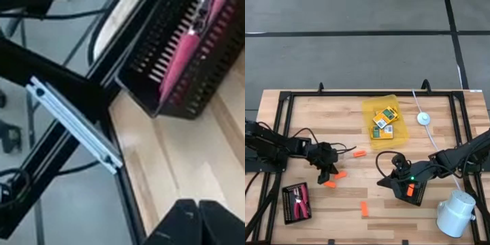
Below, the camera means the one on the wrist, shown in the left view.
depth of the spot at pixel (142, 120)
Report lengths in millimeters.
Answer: Its depth is about 554 millimeters.
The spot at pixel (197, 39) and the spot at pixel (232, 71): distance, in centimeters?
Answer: 4.6 centimeters or so.
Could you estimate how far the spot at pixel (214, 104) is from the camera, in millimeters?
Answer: It's roughly 457 millimeters from the lens.
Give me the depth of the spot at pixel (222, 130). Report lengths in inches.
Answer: Roughly 17.1 inches.
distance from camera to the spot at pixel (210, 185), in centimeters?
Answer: 42.2 centimeters, roughly.
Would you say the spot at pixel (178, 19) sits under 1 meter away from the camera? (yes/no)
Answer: yes
